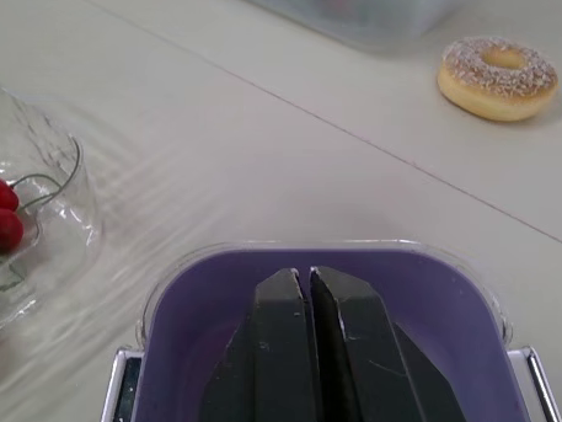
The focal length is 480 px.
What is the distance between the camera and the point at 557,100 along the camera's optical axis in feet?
1.32

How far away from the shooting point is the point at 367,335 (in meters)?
0.07

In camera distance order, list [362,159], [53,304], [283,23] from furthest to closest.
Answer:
[283,23], [362,159], [53,304]

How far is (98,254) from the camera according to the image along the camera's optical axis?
12.03 inches

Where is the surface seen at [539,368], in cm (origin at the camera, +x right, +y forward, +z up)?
(9.5, 17.5, -5.8)

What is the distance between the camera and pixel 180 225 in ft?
1.05

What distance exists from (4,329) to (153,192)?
0.424 feet

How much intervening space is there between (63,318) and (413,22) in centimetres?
38.4

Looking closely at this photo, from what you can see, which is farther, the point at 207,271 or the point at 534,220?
the point at 534,220

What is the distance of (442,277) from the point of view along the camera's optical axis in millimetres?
205

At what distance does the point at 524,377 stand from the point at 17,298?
10.74 inches

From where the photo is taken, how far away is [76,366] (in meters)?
0.25

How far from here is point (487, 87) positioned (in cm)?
38.2

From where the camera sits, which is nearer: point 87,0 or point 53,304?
point 53,304

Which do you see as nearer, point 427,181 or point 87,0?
point 427,181

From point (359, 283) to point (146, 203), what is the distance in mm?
274

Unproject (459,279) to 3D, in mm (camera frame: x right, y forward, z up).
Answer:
(74, 200, -29)

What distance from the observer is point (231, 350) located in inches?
2.74

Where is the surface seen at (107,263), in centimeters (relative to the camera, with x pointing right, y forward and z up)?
(-11.0, 30.0, -3.4)

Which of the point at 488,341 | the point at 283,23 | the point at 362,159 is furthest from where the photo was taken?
the point at 283,23

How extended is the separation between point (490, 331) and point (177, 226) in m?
0.20

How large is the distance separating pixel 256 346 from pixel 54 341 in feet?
0.79

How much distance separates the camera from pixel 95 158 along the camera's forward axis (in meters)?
0.36
